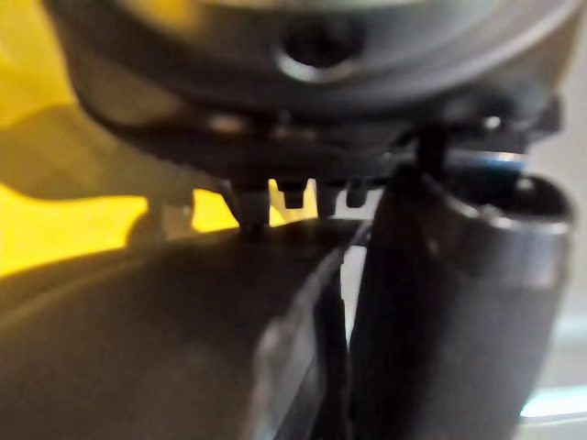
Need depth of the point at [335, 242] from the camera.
~3.1 inches
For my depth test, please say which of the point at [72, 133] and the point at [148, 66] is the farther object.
the point at [72, 133]
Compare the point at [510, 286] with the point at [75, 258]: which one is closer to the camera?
the point at [510, 286]
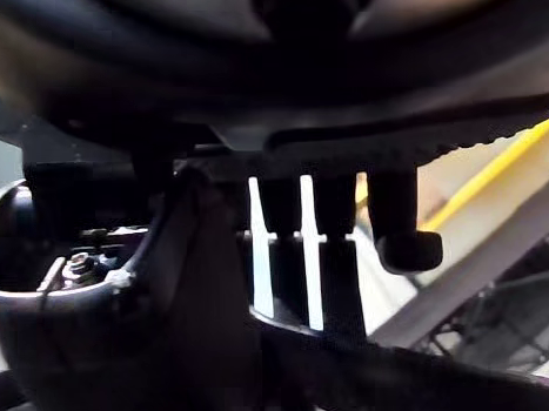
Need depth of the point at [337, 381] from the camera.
~2.8 inches
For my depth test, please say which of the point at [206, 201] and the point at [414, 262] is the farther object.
the point at [414, 262]
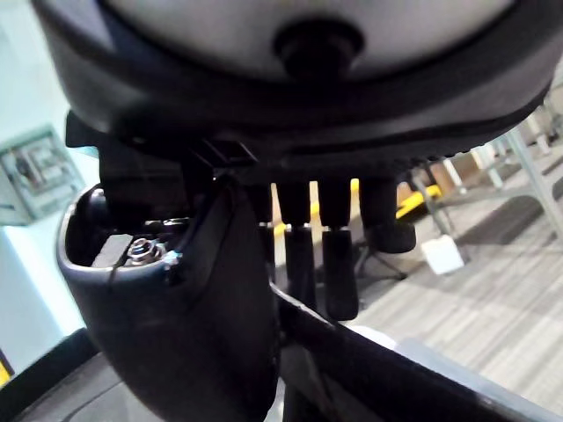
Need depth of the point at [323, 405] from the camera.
~2.8 inches
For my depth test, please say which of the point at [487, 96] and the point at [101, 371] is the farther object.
the point at [101, 371]
